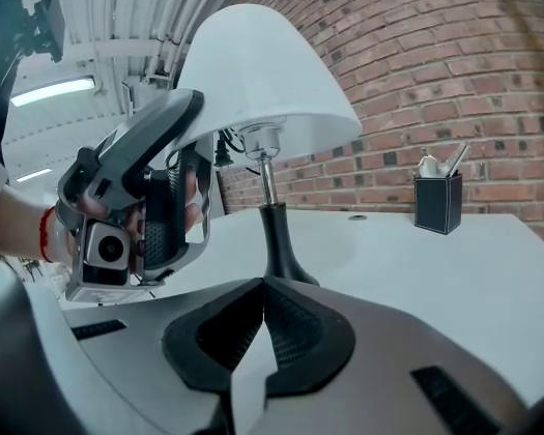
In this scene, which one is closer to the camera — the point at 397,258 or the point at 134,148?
the point at 134,148

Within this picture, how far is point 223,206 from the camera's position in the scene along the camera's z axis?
4.237ft

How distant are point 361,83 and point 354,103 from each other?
0.07m

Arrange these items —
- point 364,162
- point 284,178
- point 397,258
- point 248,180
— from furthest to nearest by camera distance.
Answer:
point 248,180 > point 284,178 > point 364,162 > point 397,258

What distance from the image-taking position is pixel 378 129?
40.4 cm

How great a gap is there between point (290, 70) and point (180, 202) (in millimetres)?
134

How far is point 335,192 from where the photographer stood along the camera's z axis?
1.958ft

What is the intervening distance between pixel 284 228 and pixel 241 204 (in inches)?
38.67

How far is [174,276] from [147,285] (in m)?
0.25

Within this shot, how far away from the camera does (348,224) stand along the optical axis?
0.45 metres

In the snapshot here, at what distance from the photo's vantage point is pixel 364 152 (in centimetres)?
46.6

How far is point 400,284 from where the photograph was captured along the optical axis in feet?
0.62

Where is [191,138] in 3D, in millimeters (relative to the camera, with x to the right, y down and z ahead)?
(-57, -55, 93)

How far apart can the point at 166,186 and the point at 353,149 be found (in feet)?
1.87

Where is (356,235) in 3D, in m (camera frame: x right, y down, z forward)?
(0.215, 0.049, 0.375)

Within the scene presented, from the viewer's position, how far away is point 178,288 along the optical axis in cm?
28.3

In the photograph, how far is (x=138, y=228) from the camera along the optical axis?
0.397ft

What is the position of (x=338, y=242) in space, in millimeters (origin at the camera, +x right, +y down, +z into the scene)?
(158, 62, 361)

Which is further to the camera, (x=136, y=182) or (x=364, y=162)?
(x=364, y=162)

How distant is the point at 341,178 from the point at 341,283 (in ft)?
1.44

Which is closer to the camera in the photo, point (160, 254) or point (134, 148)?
point (134, 148)

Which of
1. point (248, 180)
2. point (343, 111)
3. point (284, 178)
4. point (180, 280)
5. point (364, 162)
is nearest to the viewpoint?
point (343, 111)

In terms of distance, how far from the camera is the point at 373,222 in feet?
1.38
